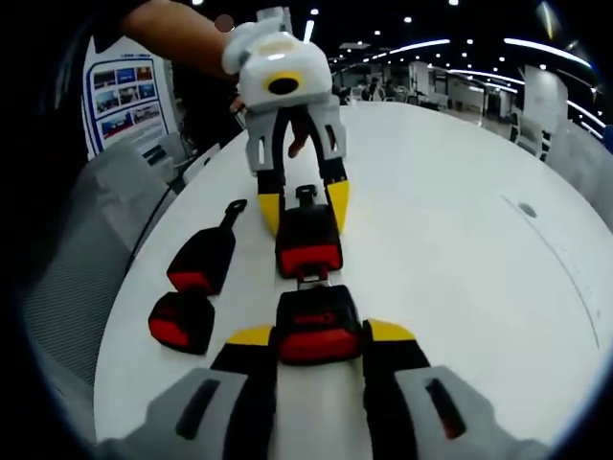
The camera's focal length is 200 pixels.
[request] Would you say the point at x=427, y=98 lies more than 2000 millimetres from where the camera is?
[reply] yes
[request] Is the point at x=377, y=295 at a shallower depth than the point at x=230, y=172?
[reply] yes
[request] Which is further into the scene, the point at x=471, y=149 or the point at x=382, y=276?
[reply] The point at x=471, y=149 is farther.
[request] How far is the point at x=362, y=81 from me, looking through this camera?
[reply] That's 4817 millimetres.
[request] Depth of the point at x=334, y=335 from the viewer?
[reply] The camera is 97 millimetres from the point at x=334, y=335.
[request] Quick check: how far is the point at x=377, y=295 from the point at x=382, y=276?
[reply] Estimated: 19 millimetres.
[request] Can you estimate how far the point at x=362, y=81 is from the point at x=427, y=98?
[reply] Straight line: 2124 millimetres.
